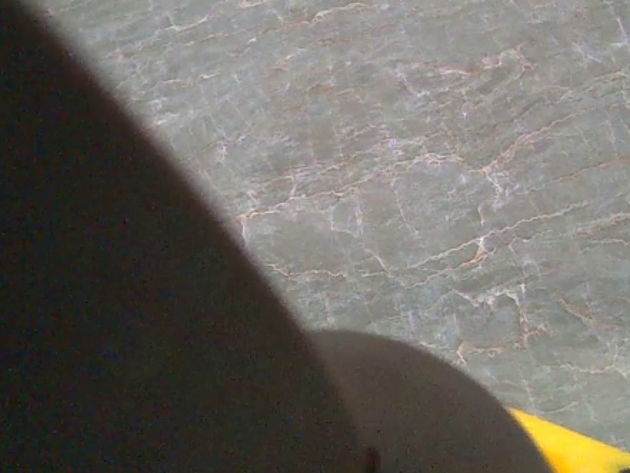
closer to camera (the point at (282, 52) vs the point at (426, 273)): the point at (426, 273)
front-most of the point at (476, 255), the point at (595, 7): the point at (476, 255)
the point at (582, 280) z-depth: 267 mm
